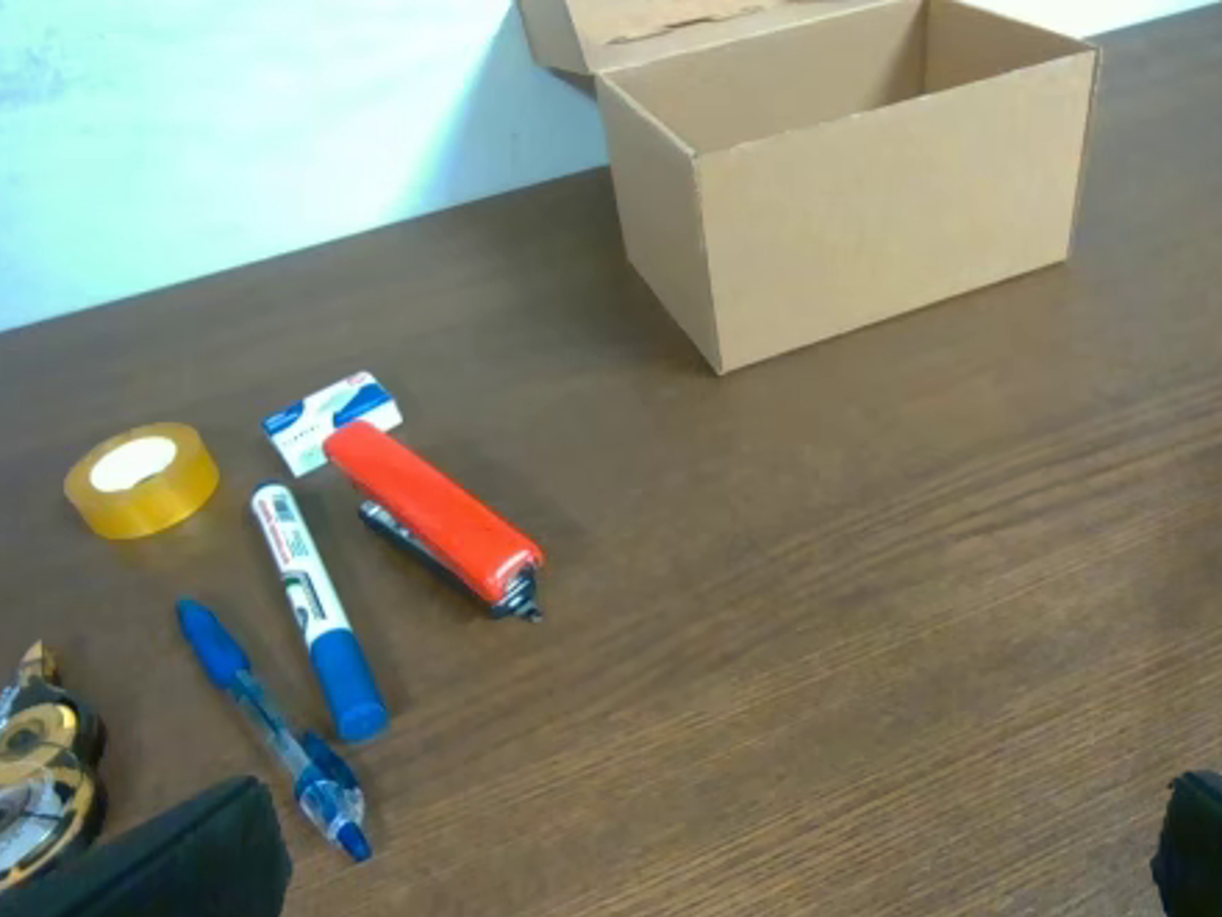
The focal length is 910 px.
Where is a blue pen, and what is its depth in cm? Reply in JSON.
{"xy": [326, 790], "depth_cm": 26.1}
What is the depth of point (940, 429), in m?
0.37
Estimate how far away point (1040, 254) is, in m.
0.44
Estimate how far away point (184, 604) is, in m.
0.33
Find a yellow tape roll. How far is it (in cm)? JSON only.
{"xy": [140, 482], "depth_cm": 36.7}
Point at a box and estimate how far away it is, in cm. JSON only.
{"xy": [851, 134], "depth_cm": 36.4}
